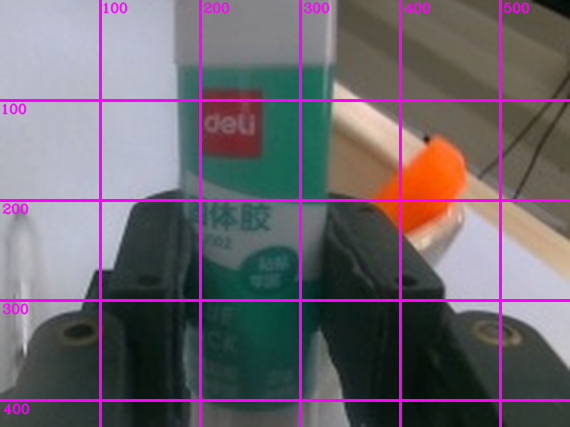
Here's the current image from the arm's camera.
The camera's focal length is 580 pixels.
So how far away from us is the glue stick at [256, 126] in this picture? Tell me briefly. Approximately 3.4 in.
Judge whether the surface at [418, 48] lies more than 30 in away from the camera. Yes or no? yes
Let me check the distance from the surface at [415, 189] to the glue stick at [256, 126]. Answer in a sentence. That's roughly 4.9 in.
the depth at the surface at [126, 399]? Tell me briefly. Estimated at 2.3 in.
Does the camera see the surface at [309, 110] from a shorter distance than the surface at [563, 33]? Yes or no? yes
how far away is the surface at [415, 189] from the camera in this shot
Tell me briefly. 7.9 in.
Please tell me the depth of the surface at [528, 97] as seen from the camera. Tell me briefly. 56.4 in or so.
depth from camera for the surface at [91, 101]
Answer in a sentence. I'd estimate 15.1 in.
